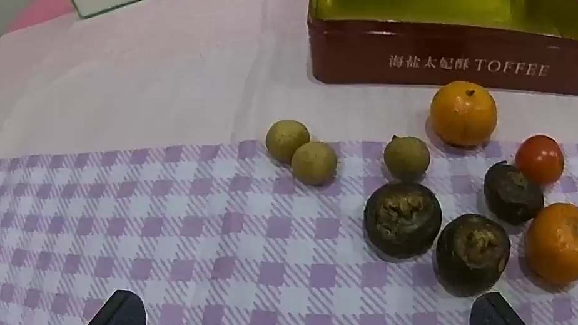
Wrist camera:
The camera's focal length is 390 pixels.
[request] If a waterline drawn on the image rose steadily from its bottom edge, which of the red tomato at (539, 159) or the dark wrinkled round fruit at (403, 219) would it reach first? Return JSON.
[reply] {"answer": "the dark wrinkled round fruit"}
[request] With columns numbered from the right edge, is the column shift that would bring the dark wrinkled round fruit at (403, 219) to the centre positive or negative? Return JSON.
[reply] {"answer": "positive"}
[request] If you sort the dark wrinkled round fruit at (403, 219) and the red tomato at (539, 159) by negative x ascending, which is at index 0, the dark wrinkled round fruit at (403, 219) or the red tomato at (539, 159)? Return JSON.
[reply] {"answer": "the red tomato"}
